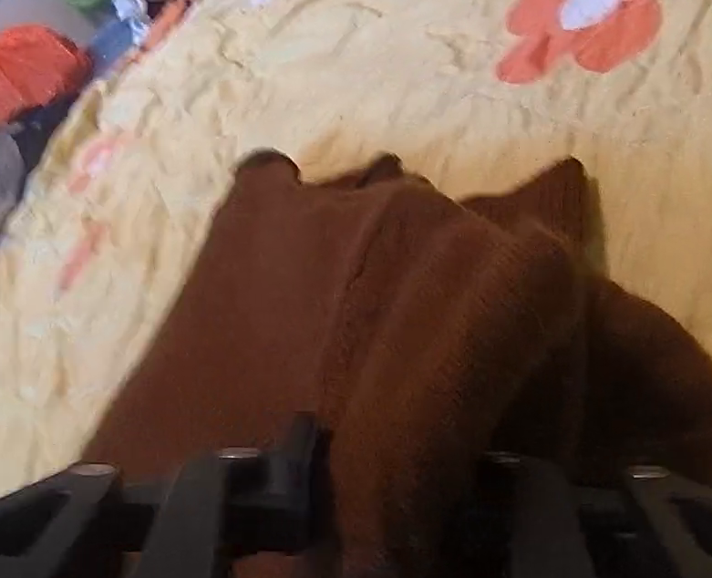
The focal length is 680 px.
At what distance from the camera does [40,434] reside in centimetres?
39.1

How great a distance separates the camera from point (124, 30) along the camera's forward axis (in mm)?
1297

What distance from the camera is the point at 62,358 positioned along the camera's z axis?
43.1cm

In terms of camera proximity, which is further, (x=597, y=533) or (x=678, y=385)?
(x=678, y=385)

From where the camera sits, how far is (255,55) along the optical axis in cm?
49.8

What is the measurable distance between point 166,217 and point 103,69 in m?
1.14

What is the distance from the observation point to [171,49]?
0.72 metres

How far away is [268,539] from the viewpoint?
0.09m

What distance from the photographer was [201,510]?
79 millimetres

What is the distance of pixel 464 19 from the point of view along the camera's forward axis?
312 mm

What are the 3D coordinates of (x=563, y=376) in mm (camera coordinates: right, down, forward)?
(40, 17, 125)

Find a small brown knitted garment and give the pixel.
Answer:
[428, 295]

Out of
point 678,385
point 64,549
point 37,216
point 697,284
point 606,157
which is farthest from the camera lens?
point 37,216

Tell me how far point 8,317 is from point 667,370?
60.7cm

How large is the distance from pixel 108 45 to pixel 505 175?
1396mm

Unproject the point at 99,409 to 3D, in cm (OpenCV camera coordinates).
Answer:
(-14.1, 6.7, 35.1)

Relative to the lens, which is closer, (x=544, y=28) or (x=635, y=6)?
(x=635, y=6)

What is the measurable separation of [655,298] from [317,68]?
293 mm
